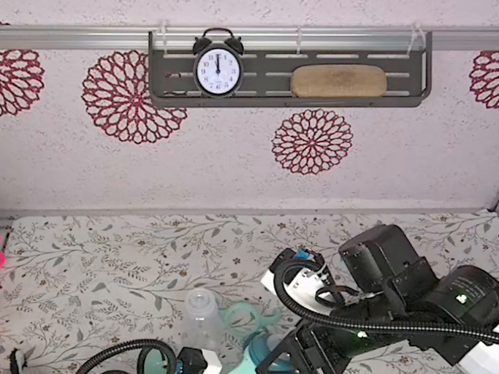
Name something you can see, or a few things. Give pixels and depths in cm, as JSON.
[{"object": "black alarm clock", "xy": [217, 64], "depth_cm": 91.4}]
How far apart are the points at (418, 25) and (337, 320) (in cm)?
61.5
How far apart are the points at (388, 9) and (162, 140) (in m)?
0.490
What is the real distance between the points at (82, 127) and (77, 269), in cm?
29.2
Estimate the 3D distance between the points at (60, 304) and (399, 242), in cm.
74.0
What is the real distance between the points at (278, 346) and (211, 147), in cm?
64.1
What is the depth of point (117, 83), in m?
1.034
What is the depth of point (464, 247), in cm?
117.8
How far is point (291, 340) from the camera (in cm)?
59.3
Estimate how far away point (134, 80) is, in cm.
103.0
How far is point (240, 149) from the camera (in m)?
1.158
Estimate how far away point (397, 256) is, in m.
0.538
